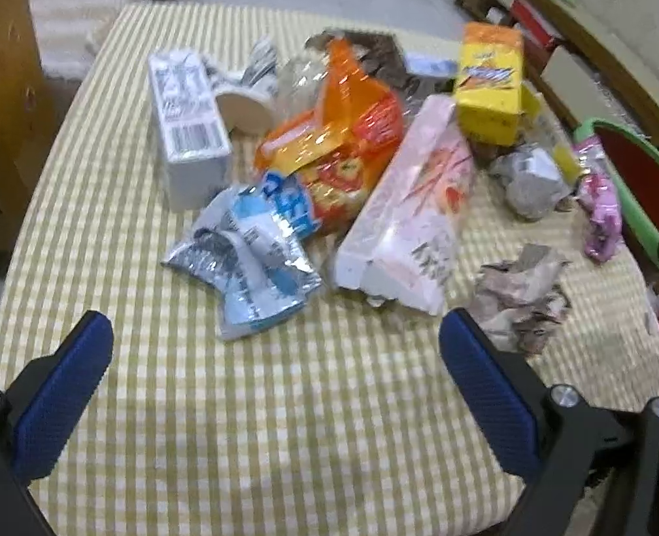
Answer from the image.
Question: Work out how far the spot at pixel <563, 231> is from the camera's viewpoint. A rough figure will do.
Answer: 334 millimeters or so.

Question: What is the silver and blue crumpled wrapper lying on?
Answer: It is lying on a checked cloth.

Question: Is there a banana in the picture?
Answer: No, there isn't.

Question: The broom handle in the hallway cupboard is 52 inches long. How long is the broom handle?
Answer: 52 inches.

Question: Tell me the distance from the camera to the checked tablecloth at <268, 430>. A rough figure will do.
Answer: I'd say 193 millimeters.

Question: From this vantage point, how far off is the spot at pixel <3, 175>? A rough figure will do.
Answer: Close to 249 millimeters.

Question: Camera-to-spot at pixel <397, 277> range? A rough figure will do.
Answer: Somewhere near 214 millimeters.

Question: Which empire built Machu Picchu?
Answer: The Inca Empire built Machu Picchu.

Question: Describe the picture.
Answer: Two dark blue gripper pads reach toward a checked cloth scattered with crumpled wrappers, cartons and other litter.

